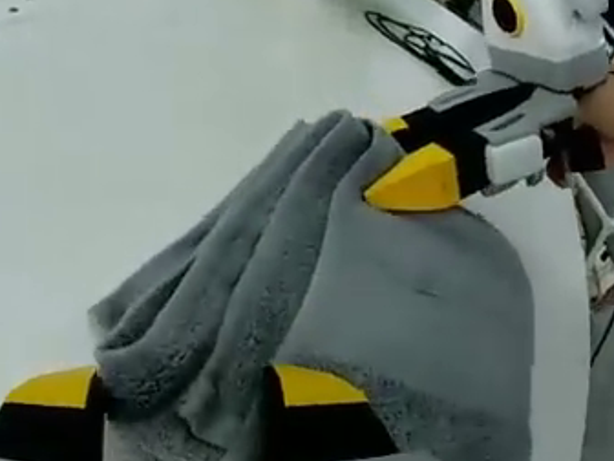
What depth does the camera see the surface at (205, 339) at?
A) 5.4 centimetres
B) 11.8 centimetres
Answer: B
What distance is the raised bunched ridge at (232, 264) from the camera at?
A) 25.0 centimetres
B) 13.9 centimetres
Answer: B
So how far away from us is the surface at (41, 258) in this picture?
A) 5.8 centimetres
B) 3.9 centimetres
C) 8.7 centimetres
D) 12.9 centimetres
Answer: D
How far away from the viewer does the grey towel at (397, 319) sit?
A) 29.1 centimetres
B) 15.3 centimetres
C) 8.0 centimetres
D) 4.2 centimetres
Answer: B
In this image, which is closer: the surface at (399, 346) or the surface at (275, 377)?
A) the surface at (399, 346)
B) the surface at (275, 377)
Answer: B
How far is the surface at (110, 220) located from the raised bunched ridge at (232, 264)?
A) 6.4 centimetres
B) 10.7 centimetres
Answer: A
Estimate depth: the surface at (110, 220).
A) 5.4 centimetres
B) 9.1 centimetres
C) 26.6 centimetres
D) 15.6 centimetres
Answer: D
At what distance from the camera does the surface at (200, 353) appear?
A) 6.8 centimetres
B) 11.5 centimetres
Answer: B
